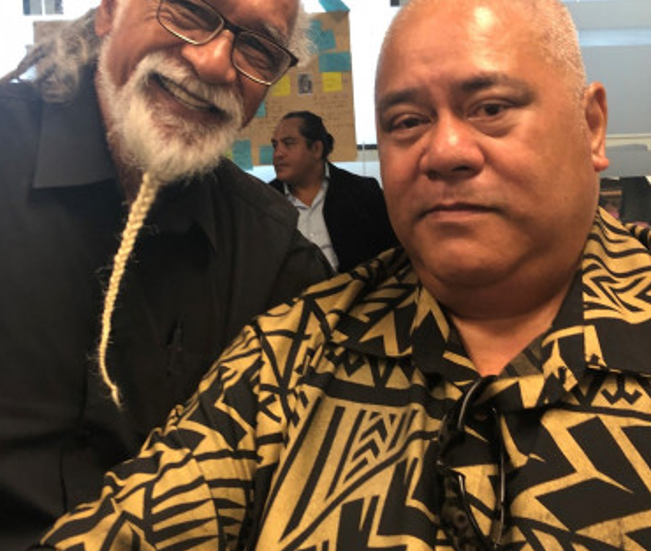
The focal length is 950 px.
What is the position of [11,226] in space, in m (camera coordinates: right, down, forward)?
(-0.48, -0.08, 1.43)

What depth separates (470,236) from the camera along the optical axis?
118 centimetres

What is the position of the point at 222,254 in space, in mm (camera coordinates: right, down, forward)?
(-174, -35, 1596)

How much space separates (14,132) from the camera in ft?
4.89

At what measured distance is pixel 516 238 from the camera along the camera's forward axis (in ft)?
3.89

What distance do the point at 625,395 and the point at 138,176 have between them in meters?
0.86

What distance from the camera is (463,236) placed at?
46.7 inches

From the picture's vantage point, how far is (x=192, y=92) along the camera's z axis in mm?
1479

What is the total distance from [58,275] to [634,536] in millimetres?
900

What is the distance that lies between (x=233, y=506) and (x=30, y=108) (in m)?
0.77

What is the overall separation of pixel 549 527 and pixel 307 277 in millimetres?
713

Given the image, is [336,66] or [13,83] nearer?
[13,83]

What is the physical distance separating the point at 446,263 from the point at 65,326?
2.00 feet

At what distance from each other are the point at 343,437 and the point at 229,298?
0.46m

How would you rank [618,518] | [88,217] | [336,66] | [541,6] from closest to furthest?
[618,518] < [541,6] < [88,217] < [336,66]

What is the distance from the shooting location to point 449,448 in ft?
3.70

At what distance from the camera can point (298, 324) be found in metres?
1.30

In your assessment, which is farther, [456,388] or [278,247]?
[278,247]

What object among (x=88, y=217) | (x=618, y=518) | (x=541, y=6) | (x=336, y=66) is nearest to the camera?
(x=618, y=518)

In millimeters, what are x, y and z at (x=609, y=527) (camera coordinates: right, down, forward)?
(312, 277, 1040)

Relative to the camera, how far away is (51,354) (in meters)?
1.43

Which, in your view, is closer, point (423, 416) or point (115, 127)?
point (423, 416)

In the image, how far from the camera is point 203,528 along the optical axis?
3.76 ft
